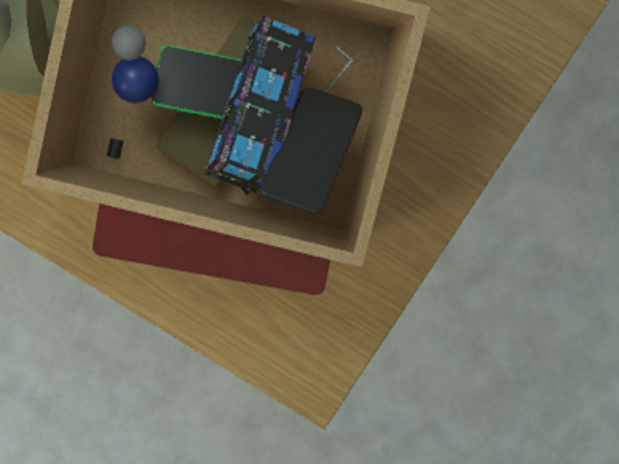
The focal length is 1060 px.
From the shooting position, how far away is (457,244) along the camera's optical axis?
2.101 metres

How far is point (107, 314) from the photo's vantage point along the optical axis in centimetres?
209.7

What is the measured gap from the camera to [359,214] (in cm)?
124.9

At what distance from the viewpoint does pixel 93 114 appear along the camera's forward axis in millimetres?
1399

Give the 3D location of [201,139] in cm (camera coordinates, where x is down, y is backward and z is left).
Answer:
(-12.0, -136.5, 13.9)

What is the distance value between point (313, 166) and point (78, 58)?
326 mm

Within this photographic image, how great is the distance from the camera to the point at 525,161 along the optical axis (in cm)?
208.4

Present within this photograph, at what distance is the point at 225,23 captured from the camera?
1389mm

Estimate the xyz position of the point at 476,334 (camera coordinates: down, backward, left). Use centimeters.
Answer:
(20.3, -212.5, -33.0)

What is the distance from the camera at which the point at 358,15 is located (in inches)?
52.55

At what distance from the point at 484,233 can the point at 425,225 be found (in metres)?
0.690

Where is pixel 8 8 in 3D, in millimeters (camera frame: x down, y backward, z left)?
(-244, -1142, 328)

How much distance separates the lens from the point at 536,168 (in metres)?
2.086

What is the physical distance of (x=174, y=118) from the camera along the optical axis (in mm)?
1361
